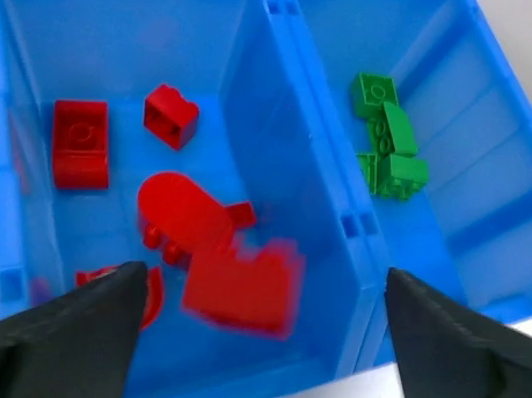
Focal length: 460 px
Input: If the column index for the small green lego at (372,89) were accidentally copied from the red lego at (79,120), would it be too small or too large, with columns numbered left to right?
Output: too small
Input: If one sentence says the small green lego at (372,89) is not left of centre and another says the small green lego at (372,89) is not right of centre, which sentence is correct, the second or the first?
Output: the first
Input: To set a sponge in the same half of the image as the red lego at (79,120), should the robot put it in the left or right half?
Output: left
